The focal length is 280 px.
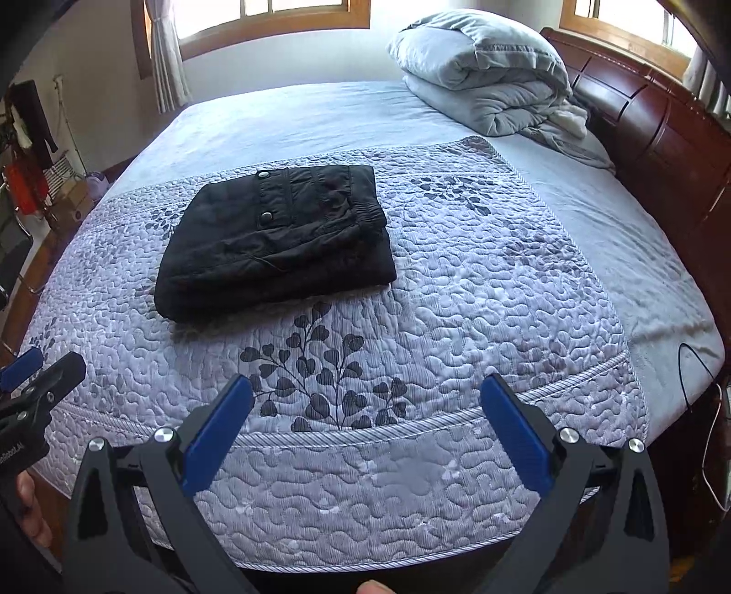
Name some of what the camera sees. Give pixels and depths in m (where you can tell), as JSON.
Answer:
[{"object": "rolled grey duvet", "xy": [485, 78], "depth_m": 0.703}, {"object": "headboard", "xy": [648, 127]}]

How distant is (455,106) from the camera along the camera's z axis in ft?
2.517

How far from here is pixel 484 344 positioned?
32.6cm

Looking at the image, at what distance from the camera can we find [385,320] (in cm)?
34.6

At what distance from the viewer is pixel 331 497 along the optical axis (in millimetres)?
230

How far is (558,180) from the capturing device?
0.586m

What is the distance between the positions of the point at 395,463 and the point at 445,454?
53mm

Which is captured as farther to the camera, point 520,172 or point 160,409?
point 520,172

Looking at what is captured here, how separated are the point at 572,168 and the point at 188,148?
1287 mm

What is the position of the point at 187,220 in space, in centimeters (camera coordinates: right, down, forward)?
(-27.2, -12.2, 34.5)

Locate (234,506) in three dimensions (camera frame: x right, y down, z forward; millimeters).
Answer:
(-139, 214, 210)

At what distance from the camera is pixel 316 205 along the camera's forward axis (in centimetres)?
36.3

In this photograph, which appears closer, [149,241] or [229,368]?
[229,368]

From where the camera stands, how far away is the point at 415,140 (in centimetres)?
67.4

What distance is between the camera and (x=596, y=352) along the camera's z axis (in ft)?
0.988

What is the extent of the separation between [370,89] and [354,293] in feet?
3.874

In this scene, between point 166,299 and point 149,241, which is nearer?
point 166,299

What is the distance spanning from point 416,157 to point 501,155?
25.9 centimetres
